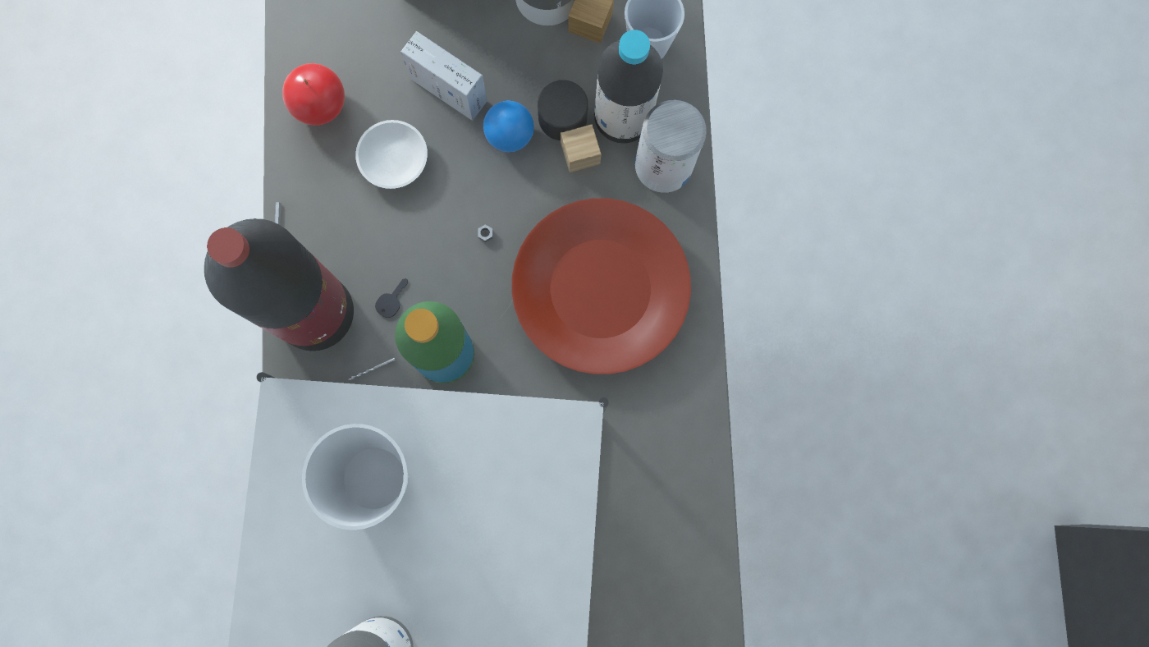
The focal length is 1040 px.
- depth to the bottle at (435, 341): 98 cm
- depth at the spot at (260, 347): 194 cm
- the plate at (601, 286) range from camera: 116 cm
- farthest of the spot at (277, 472) and the box at (444, 75): the box at (444, 75)
- camera range to the cylinder at (561, 107): 116 cm
- the spot at (757, 51)-the spot at (386, 543) closer to camera: the spot at (386, 543)
